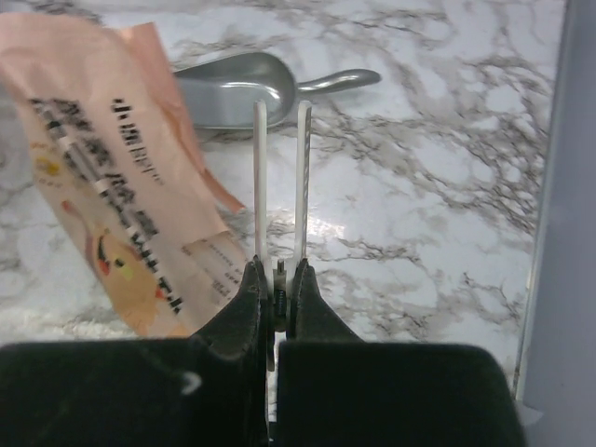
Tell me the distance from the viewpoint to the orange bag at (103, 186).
0.242 m
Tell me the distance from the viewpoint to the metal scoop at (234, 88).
0.404 m
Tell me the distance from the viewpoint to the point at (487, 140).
0.461 m
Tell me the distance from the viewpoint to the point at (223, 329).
0.084 m
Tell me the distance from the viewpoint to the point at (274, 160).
0.408 m
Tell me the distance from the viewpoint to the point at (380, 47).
0.442 m
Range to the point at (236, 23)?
0.411 m
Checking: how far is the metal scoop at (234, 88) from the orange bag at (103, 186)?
0.212 m
